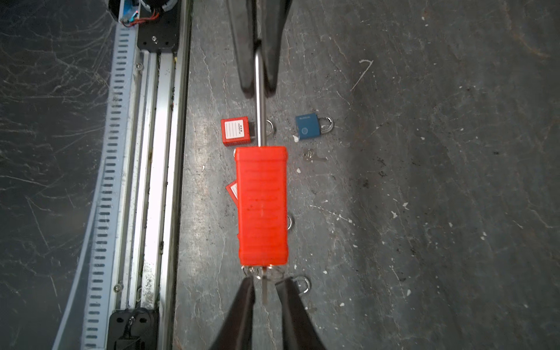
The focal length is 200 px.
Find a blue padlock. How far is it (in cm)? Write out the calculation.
Pixel: (310, 129)
Endpoints: (313, 113), (317, 136)
Span in pixels = sqrt((317 - 313)**2 + (136 - 113)**2) = 23 px
True span ~ 3.7 cm
Distance from the camera = focal length * true span / span in pixels = 200 * 3.7 / 23 = 32.2 cm
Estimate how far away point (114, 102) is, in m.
0.348
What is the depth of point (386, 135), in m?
0.338
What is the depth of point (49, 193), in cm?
32.9
